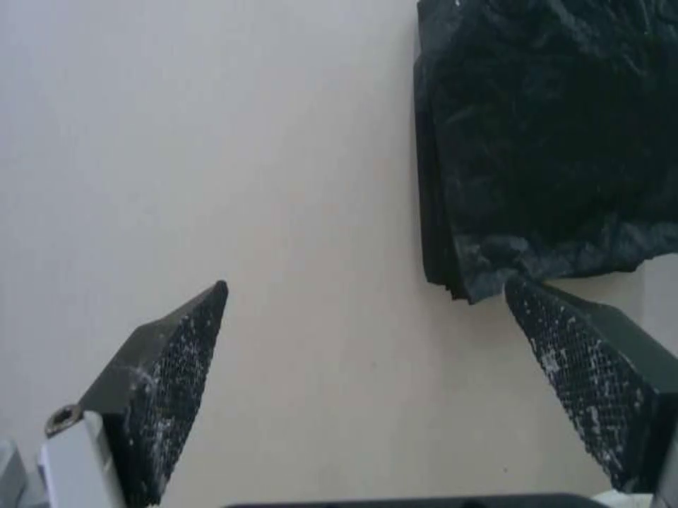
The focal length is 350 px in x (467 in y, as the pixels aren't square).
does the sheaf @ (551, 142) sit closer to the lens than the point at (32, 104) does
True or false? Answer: True
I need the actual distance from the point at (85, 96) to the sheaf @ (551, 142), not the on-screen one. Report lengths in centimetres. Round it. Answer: 60 cm
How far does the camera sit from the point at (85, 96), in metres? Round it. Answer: 0.46 m
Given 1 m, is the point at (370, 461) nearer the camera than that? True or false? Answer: True
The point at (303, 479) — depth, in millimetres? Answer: 566 mm
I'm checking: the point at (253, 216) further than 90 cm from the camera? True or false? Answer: False
